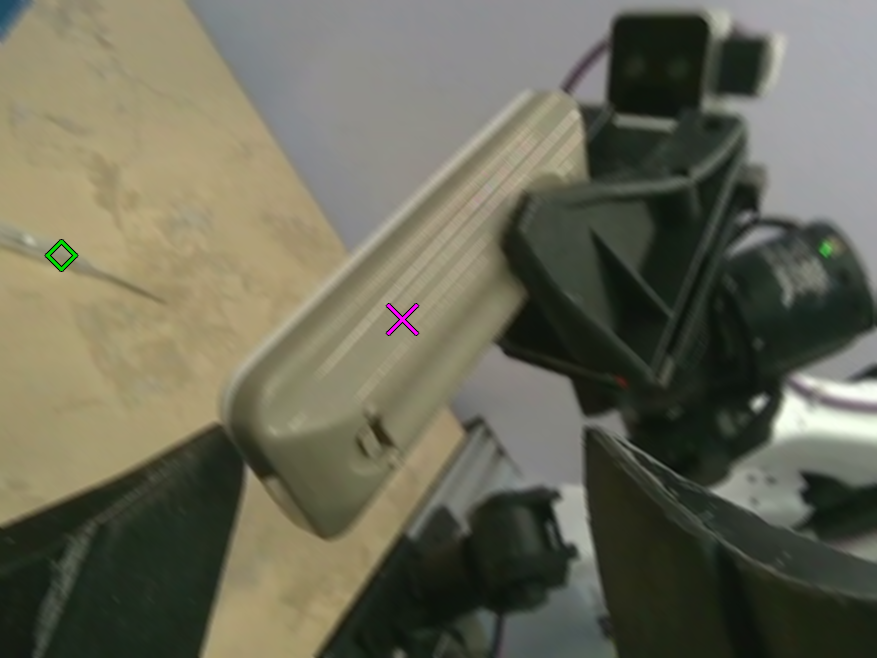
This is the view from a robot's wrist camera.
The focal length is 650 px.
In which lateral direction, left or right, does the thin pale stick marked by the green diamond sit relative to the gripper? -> left
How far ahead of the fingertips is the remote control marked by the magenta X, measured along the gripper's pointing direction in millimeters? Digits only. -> 13
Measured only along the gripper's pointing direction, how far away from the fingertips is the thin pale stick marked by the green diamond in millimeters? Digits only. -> 260
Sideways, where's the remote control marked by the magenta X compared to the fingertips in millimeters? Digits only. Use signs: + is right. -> -1
